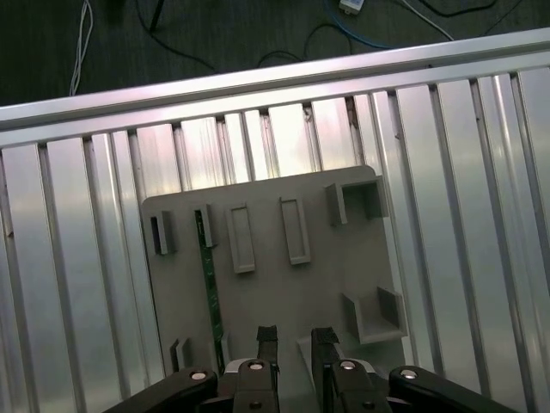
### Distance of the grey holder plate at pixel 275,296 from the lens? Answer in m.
about 0.294 m

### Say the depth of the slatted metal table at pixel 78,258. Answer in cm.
about 29.6 cm

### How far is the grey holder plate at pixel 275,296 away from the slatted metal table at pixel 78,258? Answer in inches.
about 6.9 in

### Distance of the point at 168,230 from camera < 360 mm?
yes

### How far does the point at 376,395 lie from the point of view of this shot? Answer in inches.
about 3.7 in

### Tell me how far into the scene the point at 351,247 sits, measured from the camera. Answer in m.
about 0.298 m

